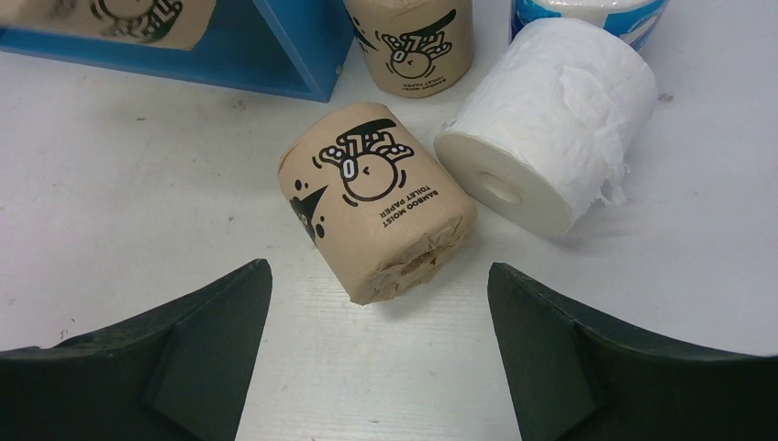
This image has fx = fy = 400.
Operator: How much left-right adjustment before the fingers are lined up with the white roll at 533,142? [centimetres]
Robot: Right by 8.7 cm.
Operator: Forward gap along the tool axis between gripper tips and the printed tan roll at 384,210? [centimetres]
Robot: 7.8 cm.
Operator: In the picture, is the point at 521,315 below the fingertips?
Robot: Yes.
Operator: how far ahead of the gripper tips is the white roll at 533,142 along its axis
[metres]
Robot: 0.097 m.
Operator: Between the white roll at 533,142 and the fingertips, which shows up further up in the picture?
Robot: The white roll at 533,142.
